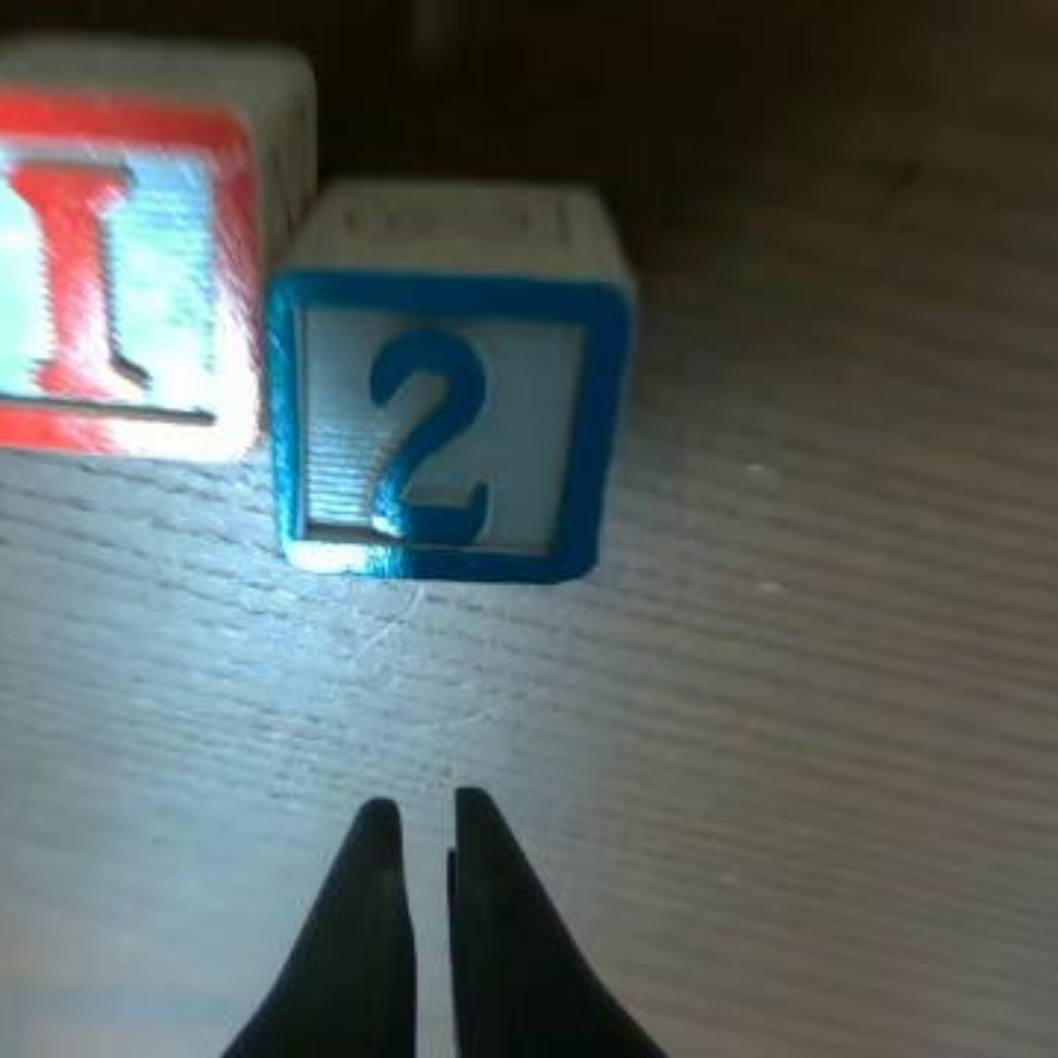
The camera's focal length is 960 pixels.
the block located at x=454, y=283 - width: 3 centimetres.
